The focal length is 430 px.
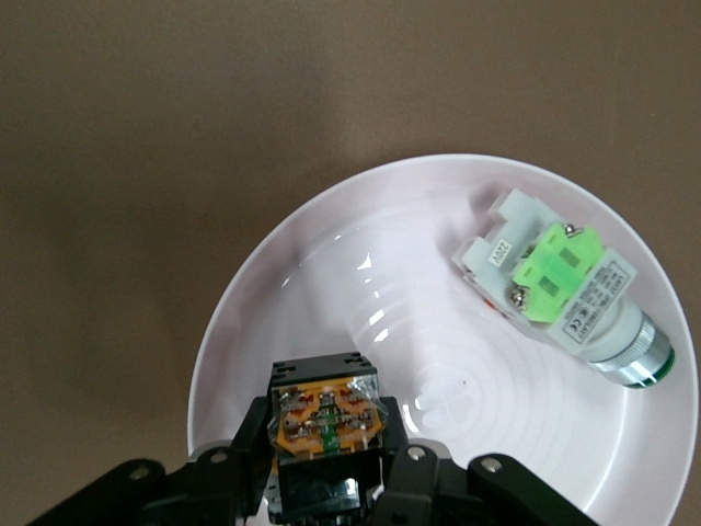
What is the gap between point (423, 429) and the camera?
0.157m

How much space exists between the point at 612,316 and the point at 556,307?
2.0cm

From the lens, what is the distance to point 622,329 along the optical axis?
13.5 cm

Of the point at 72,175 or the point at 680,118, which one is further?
the point at 680,118

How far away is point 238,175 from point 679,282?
0.180 m

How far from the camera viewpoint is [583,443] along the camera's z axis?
0.164m

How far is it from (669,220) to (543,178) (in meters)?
0.069

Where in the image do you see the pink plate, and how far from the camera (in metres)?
(362,275), 0.150 metres

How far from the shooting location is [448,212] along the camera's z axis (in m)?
0.151

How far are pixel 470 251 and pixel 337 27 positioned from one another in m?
0.091

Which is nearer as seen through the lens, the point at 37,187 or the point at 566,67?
the point at 37,187

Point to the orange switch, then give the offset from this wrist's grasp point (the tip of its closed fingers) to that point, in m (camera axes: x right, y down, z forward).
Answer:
[325, 416], offset (0.003, -0.015, -0.040)

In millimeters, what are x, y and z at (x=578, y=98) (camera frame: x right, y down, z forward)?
(87, -64, 162)

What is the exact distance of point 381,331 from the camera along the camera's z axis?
152 millimetres

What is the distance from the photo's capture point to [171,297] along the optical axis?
14.5 centimetres

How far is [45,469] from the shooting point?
0.467ft

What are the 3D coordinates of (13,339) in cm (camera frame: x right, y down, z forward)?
(-11.3, 2.5, 13.9)

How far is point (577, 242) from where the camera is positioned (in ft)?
0.430
